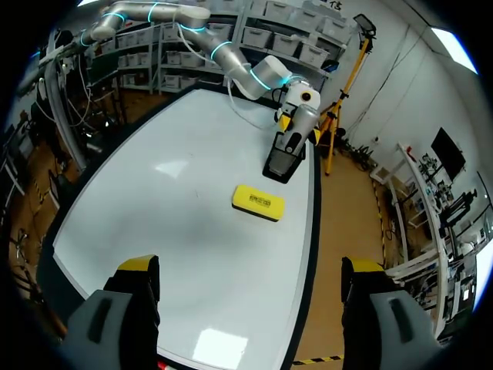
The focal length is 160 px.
How long is the yellow eraser at (263, 204) in reality (inches)? Answer: 4.3 in
Need depth of the yellow eraser at (263, 204) from the camera. Give it in inches. Answer: 13.3 in
